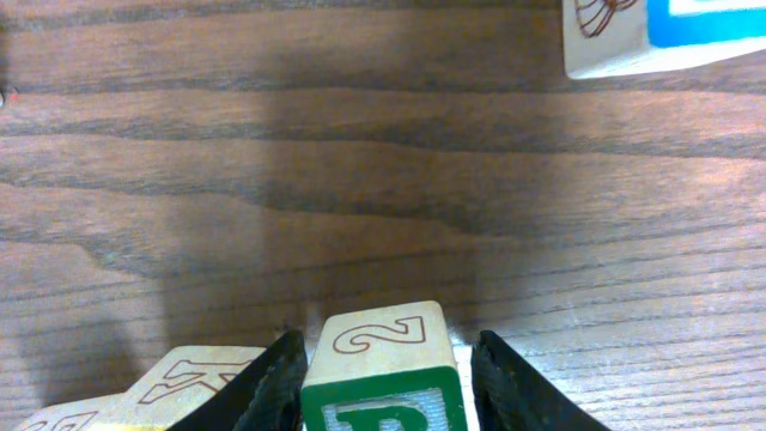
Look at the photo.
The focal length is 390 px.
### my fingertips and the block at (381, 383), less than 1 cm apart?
No

